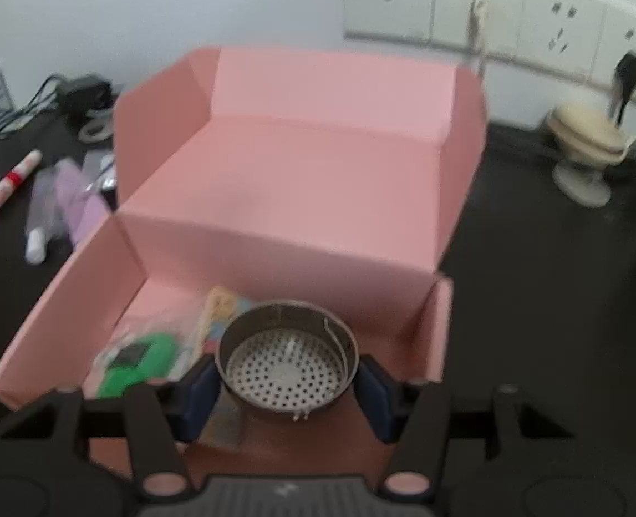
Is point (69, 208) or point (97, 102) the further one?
point (97, 102)

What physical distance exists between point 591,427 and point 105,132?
470 millimetres

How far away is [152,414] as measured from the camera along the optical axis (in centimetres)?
7.6

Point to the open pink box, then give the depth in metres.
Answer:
(292,198), 0.203 metres

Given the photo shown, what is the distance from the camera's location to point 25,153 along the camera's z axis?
14.23 inches

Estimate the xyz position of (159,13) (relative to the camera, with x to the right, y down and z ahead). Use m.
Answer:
(-0.173, -0.280, 0.379)

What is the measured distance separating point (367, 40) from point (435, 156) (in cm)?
20.1

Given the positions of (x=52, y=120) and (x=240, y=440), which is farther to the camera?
(x=52, y=120)

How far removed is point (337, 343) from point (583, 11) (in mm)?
383

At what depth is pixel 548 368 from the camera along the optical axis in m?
0.199

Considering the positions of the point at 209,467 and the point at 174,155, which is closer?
the point at 209,467

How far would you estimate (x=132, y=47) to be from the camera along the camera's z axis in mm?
416

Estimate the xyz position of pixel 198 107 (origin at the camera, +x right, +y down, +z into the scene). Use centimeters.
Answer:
(-7.7, -10.0, 25.0)

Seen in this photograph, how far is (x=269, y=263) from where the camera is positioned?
0.193m

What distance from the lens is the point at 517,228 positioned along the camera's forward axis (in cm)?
27.1

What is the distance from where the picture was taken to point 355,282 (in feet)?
0.622

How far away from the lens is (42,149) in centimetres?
36.3

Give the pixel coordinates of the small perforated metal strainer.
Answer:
(286, 359)

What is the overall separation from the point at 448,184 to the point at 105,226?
176 millimetres
